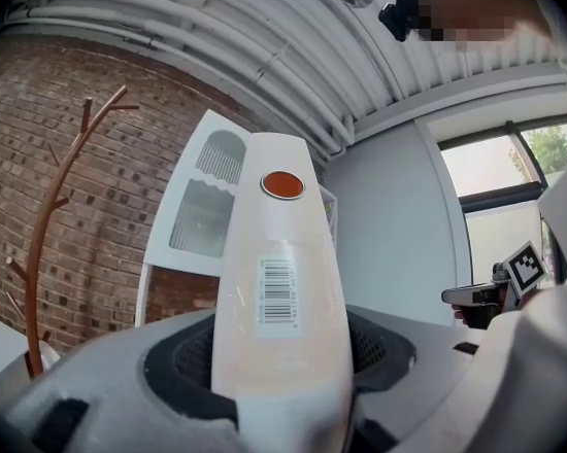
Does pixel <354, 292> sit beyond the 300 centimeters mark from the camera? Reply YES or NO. NO
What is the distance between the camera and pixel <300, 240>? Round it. Roughly 10 centimeters
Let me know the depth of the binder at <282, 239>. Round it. Roughly 10 centimeters
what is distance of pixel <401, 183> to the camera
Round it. Roughly 109 centimeters
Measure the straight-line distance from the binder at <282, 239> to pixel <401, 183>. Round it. Roughly 143 centimeters
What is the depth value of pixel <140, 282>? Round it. Roughly 34 centimeters
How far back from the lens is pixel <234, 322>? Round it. Roughly 7 centimeters
